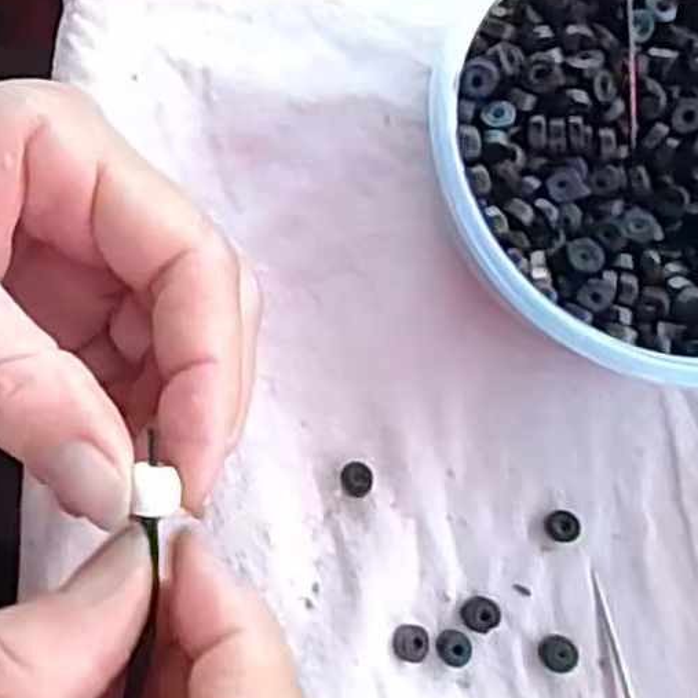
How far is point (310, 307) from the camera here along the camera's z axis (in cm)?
23.3

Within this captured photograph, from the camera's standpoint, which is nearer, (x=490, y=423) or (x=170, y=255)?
(x=170, y=255)

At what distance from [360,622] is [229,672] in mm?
74

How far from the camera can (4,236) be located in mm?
172

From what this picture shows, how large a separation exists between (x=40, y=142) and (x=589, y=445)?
15.1 cm

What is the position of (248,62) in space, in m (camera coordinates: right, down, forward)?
(-0.027, -0.076, 0.239)

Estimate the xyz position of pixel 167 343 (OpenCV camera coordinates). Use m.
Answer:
(-0.033, -0.001, 0.168)

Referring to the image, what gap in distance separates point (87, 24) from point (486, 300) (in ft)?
0.409

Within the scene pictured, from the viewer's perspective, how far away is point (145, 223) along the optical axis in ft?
0.558

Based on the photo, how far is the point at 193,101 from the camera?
0.774 ft

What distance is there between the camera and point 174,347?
0.167m

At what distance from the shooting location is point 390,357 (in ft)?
0.770

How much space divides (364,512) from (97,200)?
0.100 meters

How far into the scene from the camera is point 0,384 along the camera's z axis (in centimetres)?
15.5

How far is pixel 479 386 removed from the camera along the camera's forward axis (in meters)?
0.239

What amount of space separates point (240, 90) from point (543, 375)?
106 millimetres

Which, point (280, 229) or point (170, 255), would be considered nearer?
point (170, 255)

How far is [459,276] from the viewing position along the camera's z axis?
24.2 cm

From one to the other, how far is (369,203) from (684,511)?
108mm

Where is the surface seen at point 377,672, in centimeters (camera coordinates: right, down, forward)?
(0.5, 7.2, 21.9)

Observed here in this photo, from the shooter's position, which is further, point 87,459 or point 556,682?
point 556,682
